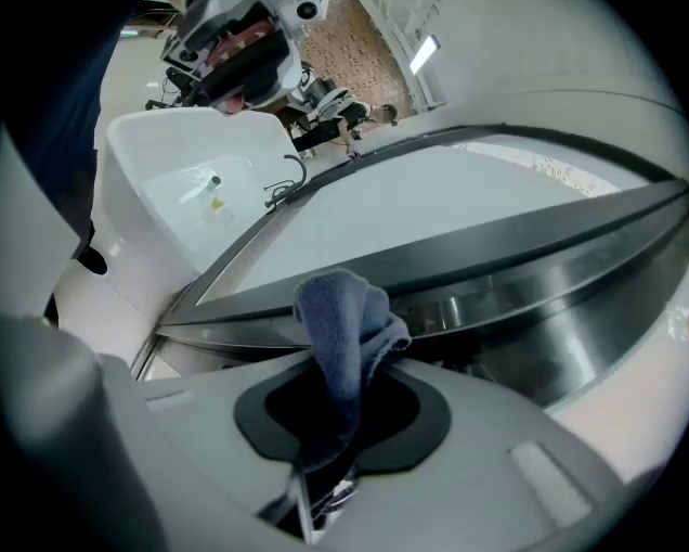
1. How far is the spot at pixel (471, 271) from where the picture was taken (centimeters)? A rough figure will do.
approx. 13 centimeters
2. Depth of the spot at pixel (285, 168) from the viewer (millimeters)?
approx. 1309 millimeters
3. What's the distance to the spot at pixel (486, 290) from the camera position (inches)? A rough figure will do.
approx. 5 inches
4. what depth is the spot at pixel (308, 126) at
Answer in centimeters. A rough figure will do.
approx. 216 centimeters
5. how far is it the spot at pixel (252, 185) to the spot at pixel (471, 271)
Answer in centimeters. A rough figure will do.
approx. 147 centimeters
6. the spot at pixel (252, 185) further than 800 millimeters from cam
yes
